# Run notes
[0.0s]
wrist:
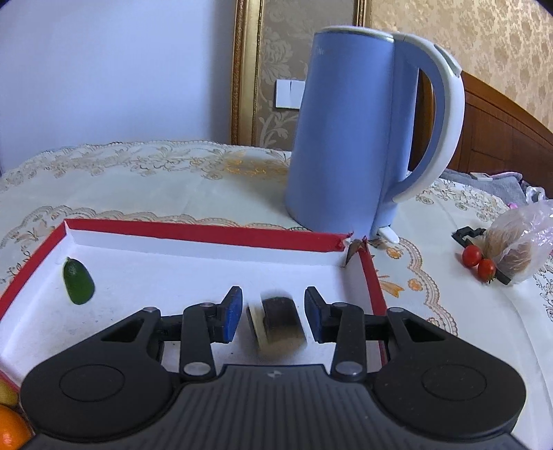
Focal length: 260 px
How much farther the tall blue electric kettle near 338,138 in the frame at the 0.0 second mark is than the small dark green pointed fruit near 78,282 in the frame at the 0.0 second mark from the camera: 64 mm.
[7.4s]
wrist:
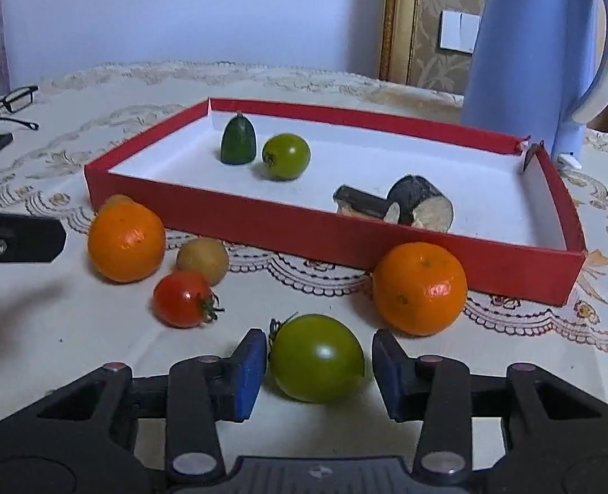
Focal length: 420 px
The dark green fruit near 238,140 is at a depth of 329 mm.
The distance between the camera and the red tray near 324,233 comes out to 222 mm.
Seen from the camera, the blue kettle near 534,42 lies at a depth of 327 mm.
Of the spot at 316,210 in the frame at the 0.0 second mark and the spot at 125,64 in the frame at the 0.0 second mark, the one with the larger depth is the spot at 125,64 in the frame at the 0.0 second mark.
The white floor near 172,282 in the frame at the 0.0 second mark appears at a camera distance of 212 mm.
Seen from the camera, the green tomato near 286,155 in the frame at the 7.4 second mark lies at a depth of 299 mm.
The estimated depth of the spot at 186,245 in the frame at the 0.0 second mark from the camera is 235 mm.
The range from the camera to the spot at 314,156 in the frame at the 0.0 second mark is 259 mm.
